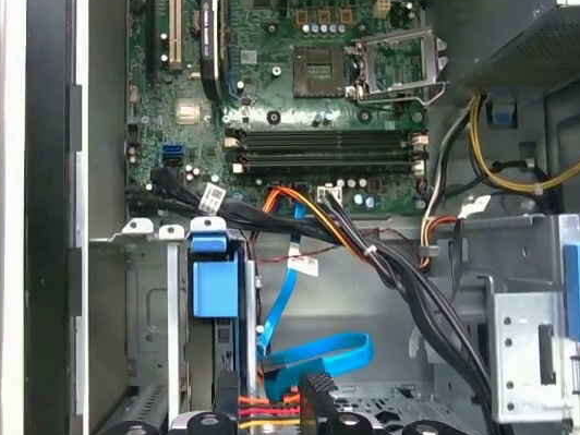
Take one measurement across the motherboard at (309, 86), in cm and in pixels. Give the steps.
True size ≈ 23.9 cm
Endpoints: (127, 83), (426, 88)
Size in the image = √((426 − 127)² + (88 − 83)²) = 299 px
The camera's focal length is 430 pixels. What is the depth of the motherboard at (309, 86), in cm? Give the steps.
Depth = focal length × true size / size in the image = 430 × 23.9 / 299 = 34.4 cm
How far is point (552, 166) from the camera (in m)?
0.356
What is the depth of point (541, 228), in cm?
21.8
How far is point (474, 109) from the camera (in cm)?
33.8
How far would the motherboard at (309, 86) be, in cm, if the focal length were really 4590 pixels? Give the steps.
Depth = focal length × true size / size in the image = 4590 × 23.9 / 299 = 366.9 cm
